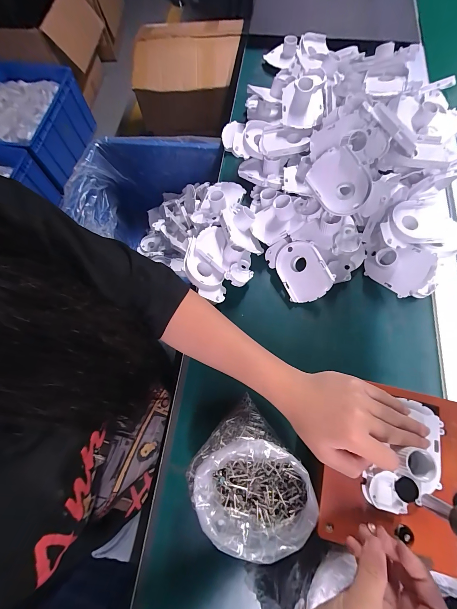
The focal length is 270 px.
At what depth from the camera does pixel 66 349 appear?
20.5cm

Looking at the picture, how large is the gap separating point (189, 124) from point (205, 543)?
129.3cm

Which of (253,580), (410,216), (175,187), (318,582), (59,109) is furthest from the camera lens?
(59,109)

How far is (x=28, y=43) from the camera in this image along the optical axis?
108.6 cm

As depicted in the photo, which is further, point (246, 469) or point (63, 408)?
point (246, 469)

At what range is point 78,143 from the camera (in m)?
1.29

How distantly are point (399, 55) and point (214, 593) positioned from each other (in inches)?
30.08

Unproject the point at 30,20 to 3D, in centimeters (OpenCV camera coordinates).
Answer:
(-78.3, -112.6, 105.7)

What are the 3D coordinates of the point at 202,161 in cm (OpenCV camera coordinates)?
(-7.4, -40.0, 74.4)

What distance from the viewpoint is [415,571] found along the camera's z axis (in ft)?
0.67

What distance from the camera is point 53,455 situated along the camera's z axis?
0.692ft

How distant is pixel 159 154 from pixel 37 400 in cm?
73.0

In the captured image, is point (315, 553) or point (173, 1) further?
point (173, 1)

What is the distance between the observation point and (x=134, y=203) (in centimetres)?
82.5

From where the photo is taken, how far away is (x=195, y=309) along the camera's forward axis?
0.33m

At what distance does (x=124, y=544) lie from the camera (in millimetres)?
440

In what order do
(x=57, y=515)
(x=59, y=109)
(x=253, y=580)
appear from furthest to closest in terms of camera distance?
(x=59, y=109) → (x=253, y=580) → (x=57, y=515)

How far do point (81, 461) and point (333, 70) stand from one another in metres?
0.66

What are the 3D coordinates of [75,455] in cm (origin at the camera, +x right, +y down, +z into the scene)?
(-12.9, 12.7, 22.4)

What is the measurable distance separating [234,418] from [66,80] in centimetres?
158.2

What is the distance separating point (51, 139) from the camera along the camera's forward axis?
1178mm

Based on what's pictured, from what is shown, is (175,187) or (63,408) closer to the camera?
(63,408)

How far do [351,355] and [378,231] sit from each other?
0.18 metres
